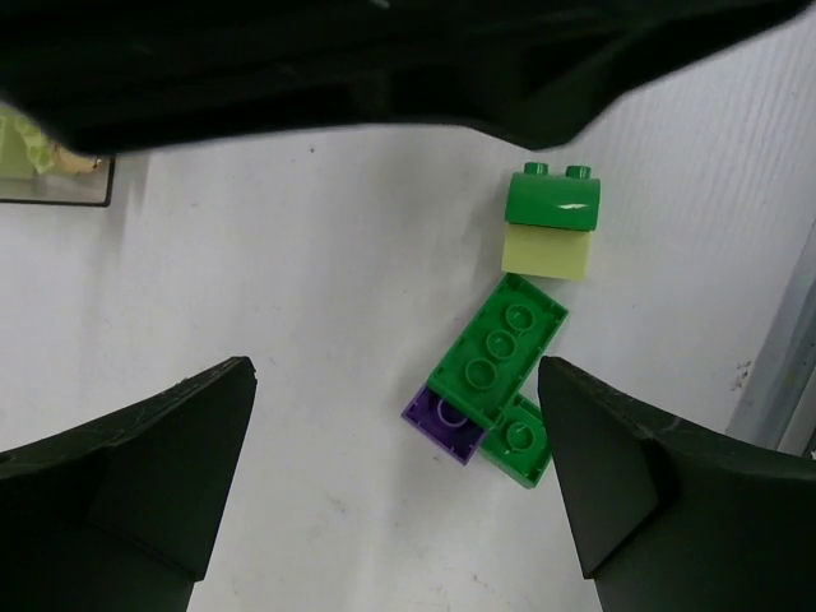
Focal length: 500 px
Query: Relative to the TCP, is the yellow-green brick seen at 28,140 off to the right? Answer yes or no.
Result: no
Query: sideways move needed to align with the purple brick seen at 443,422 (mm)?
Result: right by 18
Query: For the next grasp on the long green brick seen at 499,349, shift left or shift right?
Result: right
Query: After a 20 mm push forward along its pointing axis, is the end effector still shy of the long green brick seen at 499,349? Answer yes or no.
Result: yes
